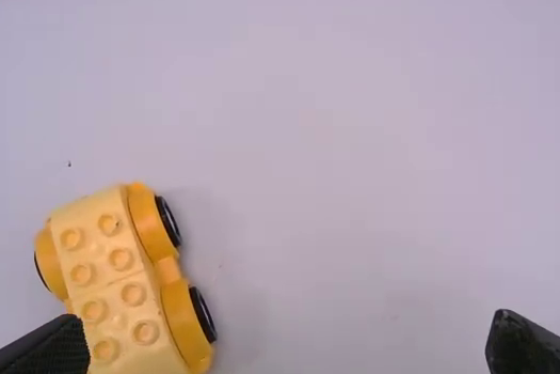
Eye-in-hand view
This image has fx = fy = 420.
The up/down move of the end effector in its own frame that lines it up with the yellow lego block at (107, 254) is 2.8 cm down.
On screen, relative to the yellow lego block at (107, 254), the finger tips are lower.
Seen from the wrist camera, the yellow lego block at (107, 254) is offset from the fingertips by 7.3 cm left.
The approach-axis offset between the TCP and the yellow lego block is 6.9 cm.
